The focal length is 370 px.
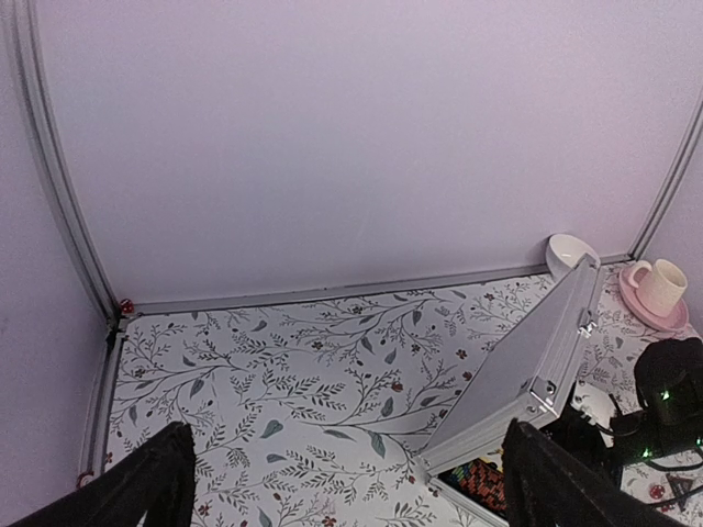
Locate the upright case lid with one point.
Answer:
(527, 363)

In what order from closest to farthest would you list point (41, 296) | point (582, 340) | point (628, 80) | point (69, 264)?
1. point (582, 340)
2. point (41, 296)
3. point (69, 264)
4. point (628, 80)

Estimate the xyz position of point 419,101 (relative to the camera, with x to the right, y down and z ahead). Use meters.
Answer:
(0.093, -0.205, 0.455)

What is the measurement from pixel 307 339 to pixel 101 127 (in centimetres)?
40.5

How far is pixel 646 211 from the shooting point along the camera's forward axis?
71.5cm

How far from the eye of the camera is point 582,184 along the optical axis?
2.014 ft

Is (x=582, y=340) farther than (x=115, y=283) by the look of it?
No

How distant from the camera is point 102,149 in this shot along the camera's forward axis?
396 mm

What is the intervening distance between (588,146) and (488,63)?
0.913 ft

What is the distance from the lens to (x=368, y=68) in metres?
0.414

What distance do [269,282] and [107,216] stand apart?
278 mm

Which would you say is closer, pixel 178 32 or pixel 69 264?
pixel 178 32

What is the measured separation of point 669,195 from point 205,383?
104.7cm

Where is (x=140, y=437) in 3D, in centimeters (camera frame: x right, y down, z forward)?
(-26.1, 22.5, 38.4)

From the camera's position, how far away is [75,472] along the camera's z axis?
0.351 m

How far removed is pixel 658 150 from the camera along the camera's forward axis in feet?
1.964

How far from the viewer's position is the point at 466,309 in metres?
0.601

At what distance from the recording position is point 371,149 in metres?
0.488
